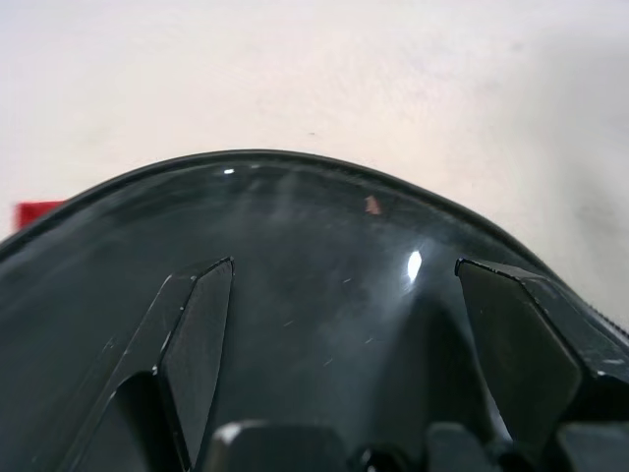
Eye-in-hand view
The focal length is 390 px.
<question>Which is the far one, the spot at x=312, y=303 or the spot at x=14, y=211?</question>
<answer>spot at x=14, y=211</answer>
<question>does the spot at x=257, y=96 exceed 400mm in distance from the camera
Answer yes or no.</question>
<answer>No.</answer>
<question>Is the spot at x=285, y=263 more than 87mm from where the picture was taken? Answer yes or no.</question>
<answer>Yes.</answer>
